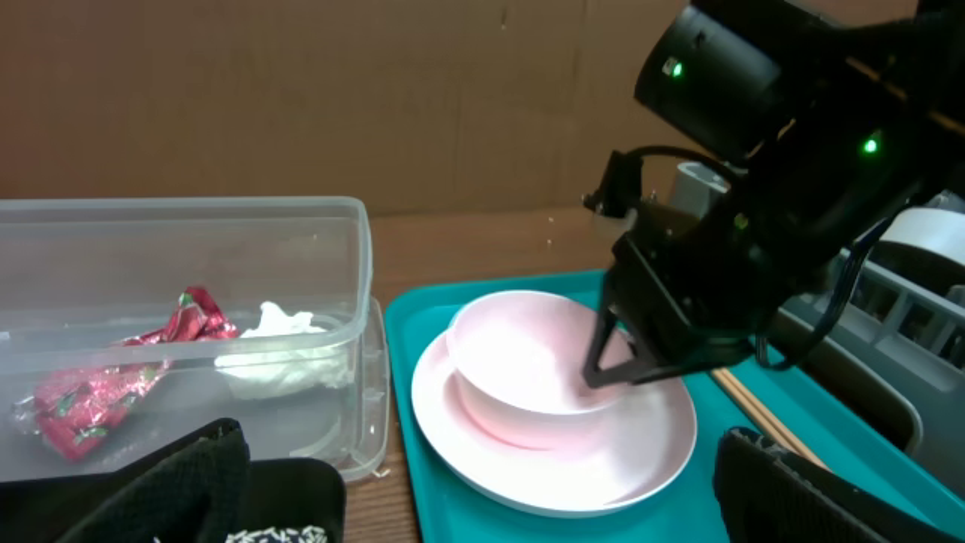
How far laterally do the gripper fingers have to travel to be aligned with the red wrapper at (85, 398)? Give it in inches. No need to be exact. Something like 8 inches to the left.
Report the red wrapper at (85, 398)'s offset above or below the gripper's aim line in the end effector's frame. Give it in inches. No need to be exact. The up/down offset of the red wrapper at (85, 398) from the tool axis, in the end effector's frame, is 4 inches down.
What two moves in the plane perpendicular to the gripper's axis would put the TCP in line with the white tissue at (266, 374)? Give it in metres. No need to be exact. Shift 0.10 metres to the left and 0.08 metres down.
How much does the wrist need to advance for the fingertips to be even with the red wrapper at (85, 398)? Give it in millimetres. About 130 millimetres along the axis.
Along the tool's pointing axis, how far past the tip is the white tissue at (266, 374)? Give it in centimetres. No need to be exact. 12 centimetres or so.
